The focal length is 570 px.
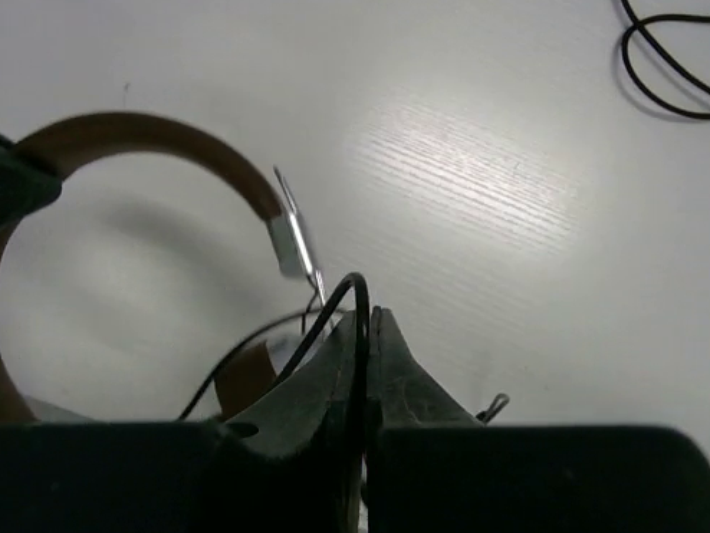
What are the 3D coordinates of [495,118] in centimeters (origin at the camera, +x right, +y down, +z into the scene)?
(9.2, -9.7, 36.6)

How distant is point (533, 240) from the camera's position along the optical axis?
14.34 inches

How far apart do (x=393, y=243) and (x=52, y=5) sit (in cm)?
25.2

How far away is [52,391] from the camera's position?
339 mm

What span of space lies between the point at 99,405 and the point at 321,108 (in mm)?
221

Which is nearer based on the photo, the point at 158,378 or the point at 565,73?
the point at 158,378

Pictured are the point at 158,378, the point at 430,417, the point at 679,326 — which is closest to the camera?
the point at 430,417

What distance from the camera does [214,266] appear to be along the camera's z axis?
1.143 ft

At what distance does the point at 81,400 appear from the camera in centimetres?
34.0

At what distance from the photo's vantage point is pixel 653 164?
14.69 inches

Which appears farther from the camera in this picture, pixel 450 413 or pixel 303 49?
pixel 303 49

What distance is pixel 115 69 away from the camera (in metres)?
0.348

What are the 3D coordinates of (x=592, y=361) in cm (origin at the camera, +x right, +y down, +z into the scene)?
(15.6, 6.2, 36.4)

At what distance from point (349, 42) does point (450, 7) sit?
0.072 metres

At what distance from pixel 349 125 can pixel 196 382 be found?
0.600 feet

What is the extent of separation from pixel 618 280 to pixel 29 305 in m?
0.365

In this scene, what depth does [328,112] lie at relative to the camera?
35.7cm

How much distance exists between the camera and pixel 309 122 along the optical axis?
35.6 centimetres

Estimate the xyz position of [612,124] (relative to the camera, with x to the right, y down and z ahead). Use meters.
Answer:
(0.175, -0.097, 0.372)

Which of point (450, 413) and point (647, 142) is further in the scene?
point (647, 142)

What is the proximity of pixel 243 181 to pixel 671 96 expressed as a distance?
0.313 metres

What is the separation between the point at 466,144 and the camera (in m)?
0.363

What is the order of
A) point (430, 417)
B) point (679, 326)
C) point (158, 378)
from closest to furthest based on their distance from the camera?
point (430, 417) < point (158, 378) < point (679, 326)
